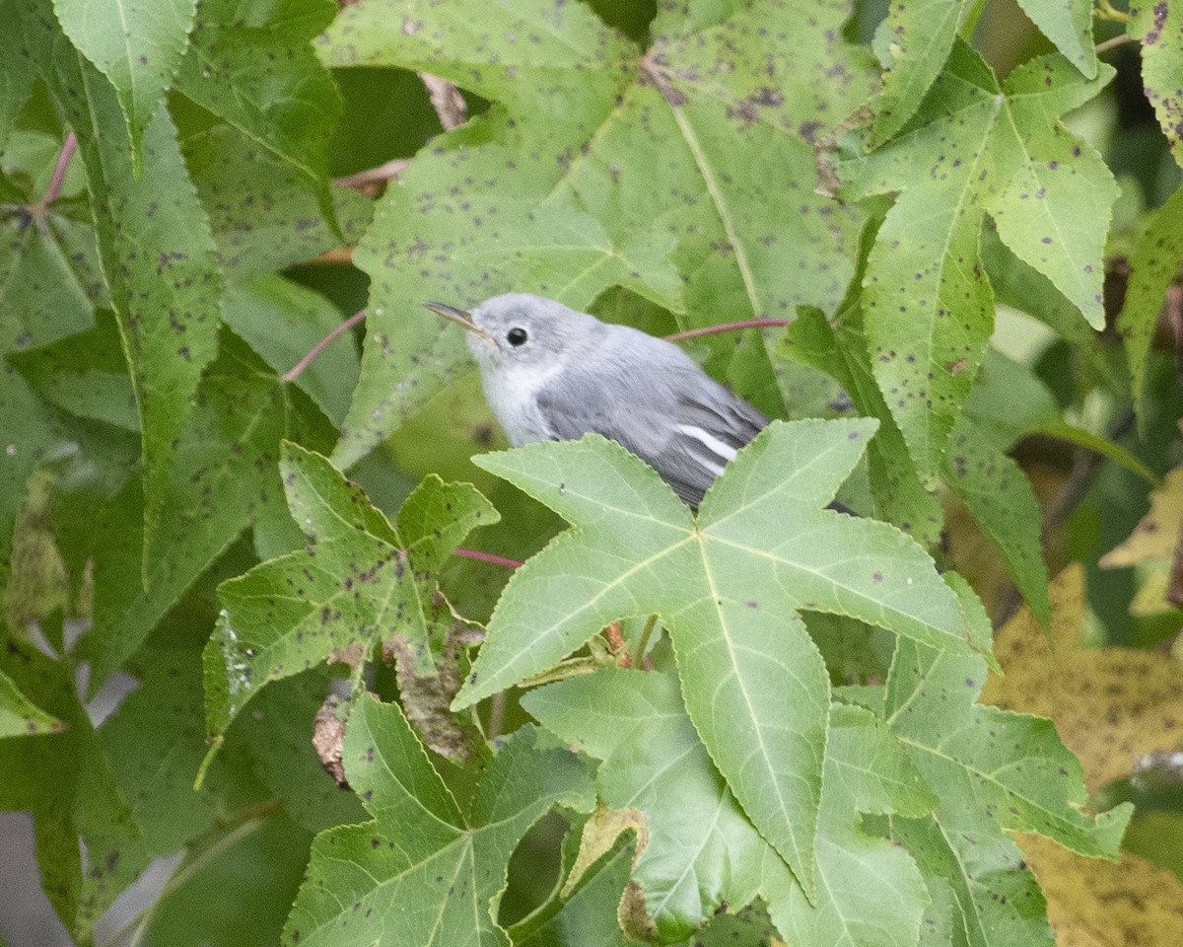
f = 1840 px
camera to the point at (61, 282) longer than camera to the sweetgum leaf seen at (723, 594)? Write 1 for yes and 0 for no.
1
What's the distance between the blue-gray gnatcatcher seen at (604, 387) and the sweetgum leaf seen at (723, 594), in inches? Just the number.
3.6
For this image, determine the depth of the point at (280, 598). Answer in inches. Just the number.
12.7
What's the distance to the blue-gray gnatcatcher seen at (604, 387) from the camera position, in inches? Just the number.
14.9
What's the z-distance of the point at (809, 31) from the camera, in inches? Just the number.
15.5
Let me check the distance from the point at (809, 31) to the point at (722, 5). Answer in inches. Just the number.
0.8
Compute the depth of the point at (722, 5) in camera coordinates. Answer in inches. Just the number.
15.5
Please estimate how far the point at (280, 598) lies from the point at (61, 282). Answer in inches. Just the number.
4.1
